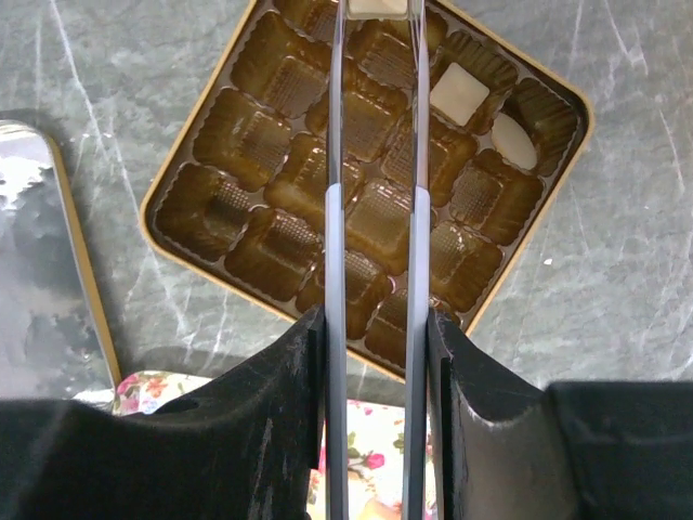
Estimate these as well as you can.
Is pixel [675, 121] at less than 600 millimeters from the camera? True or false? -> True.
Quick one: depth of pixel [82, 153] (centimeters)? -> 30.1
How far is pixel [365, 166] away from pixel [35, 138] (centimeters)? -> 19.8
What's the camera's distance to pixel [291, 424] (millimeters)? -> 97
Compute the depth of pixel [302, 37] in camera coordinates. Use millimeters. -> 252
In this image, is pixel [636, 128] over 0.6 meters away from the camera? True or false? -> False.
